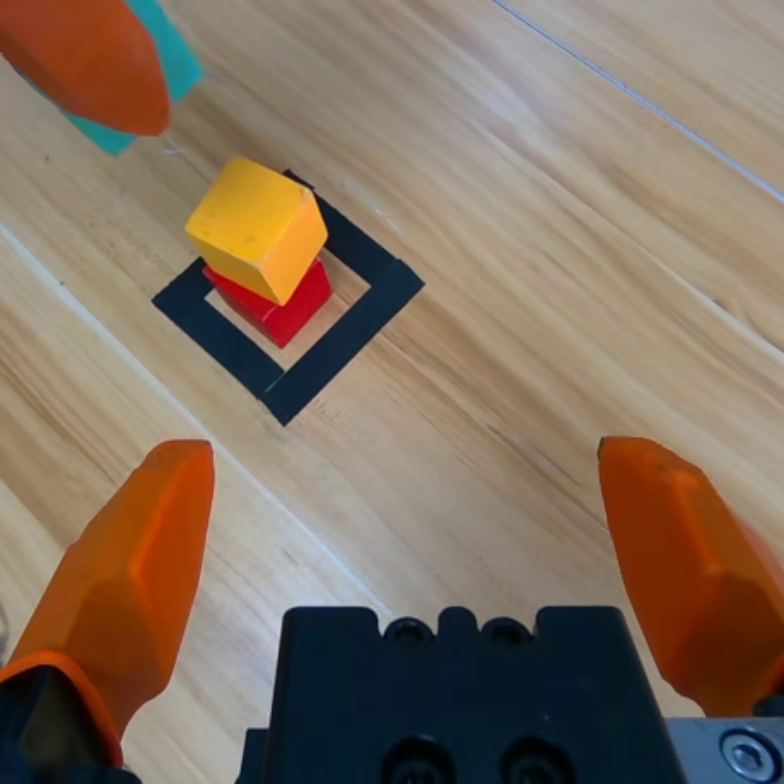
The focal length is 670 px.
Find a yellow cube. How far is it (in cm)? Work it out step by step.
Pixel: (257, 229)
Edges: (202, 200), (315, 257)
Size in the image = √((315 - 202)² + (257 - 200)²) = 127 px
True size ≈ 5.3 cm
Depth = focal length × true size / size in the image = 670 × 5.3 / 127 = 28.0 cm
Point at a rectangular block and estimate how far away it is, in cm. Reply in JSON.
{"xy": [280, 323], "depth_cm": 32.5}
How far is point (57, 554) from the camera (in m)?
0.329
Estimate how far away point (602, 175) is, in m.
0.348
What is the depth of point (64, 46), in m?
0.155
